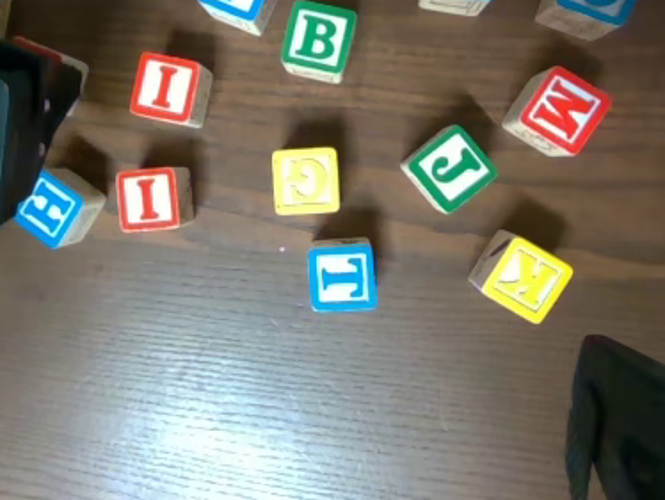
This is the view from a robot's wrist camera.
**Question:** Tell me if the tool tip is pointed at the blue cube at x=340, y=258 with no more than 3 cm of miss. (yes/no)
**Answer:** No.

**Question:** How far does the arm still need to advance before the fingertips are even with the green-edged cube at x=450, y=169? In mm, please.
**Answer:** Around 170 mm forward.

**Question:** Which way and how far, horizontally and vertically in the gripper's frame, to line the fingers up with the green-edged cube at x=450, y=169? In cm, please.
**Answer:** It's 8.5 cm to the right and 2.8 cm down.

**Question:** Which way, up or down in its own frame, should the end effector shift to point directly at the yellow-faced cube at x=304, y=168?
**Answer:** It's down in the gripper's frame.

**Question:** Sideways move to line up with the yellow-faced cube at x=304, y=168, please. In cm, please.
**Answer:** Around 1.9 cm to the right.

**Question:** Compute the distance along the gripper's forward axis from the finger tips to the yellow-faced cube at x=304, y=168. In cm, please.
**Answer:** 17.9 cm from the fingertips.

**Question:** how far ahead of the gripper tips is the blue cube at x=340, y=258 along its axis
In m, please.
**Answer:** 0.160 m ahead.

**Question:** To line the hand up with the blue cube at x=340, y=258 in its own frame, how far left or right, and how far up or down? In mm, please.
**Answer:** The sideways and vertical offset from the gripper's axis to the blue cube at x=340, y=258 is 36 mm to the right and 69 mm down.

